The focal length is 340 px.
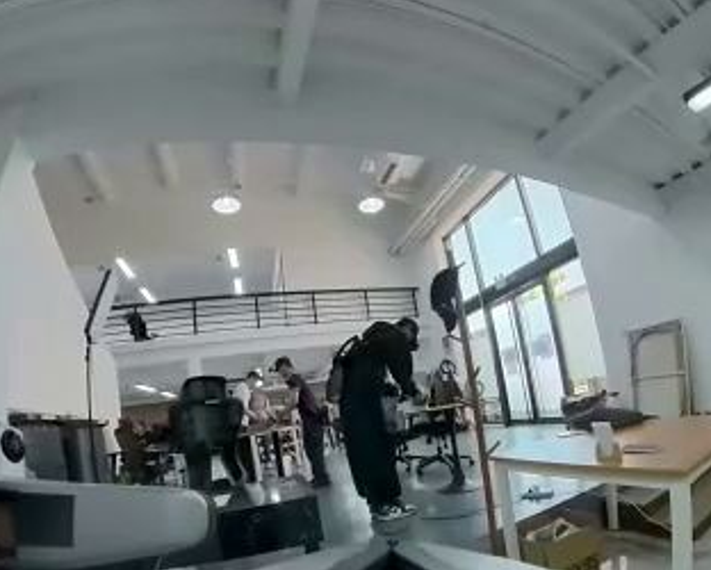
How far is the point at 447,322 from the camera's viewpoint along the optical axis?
1488mm

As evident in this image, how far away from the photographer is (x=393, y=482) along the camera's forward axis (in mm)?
2083

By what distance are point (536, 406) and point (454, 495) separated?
3.741m

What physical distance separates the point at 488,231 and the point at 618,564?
20.352ft

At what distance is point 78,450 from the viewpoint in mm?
2061

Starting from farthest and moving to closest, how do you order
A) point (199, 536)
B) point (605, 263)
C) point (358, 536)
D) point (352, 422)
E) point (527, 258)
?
point (527, 258) → point (605, 263) → point (352, 422) → point (358, 536) → point (199, 536)

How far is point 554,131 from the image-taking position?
7.799 feet

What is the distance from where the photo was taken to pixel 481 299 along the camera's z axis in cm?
671.9

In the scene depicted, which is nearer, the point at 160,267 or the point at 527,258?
the point at 527,258

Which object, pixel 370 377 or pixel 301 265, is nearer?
pixel 370 377

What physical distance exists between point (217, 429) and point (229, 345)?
479.0cm

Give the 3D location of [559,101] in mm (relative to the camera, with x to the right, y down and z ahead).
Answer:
(1362, -1364, 2169)

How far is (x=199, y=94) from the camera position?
1.821 m

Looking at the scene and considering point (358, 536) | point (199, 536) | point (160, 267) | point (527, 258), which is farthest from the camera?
point (160, 267)

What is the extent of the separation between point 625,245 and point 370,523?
4.142 meters

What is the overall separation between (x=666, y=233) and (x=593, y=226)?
3.350ft

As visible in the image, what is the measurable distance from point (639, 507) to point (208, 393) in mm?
2927

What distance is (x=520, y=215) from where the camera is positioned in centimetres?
578.2

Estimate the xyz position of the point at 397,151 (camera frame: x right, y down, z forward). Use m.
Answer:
(0.262, -0.883, 2.297)

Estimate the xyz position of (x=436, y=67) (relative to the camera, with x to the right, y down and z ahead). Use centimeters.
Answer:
(44.0, -130.9, 196.0)

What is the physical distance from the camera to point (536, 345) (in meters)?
5.288

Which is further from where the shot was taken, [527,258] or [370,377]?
[527,258]

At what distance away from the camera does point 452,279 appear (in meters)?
1.494
